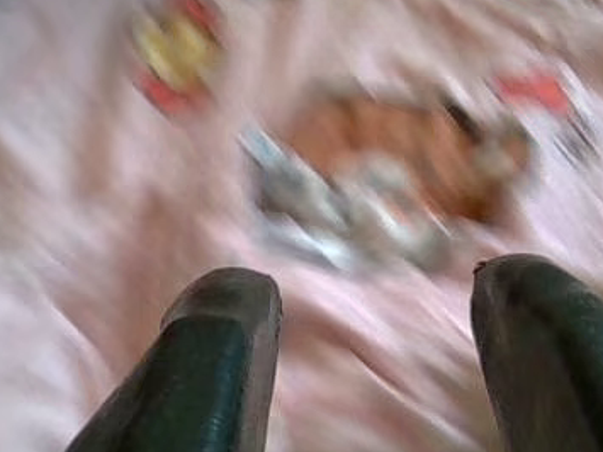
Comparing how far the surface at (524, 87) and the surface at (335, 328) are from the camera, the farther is the surface at (524, 87).
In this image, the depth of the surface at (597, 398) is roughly sixty-one millimetres.
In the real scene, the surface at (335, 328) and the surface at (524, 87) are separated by two hundred eighty-three millimetres, point to point.
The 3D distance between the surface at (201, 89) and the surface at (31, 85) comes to one hundred fifteen millimetres.
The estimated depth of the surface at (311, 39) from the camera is five hundred fifty-nine millimetres.
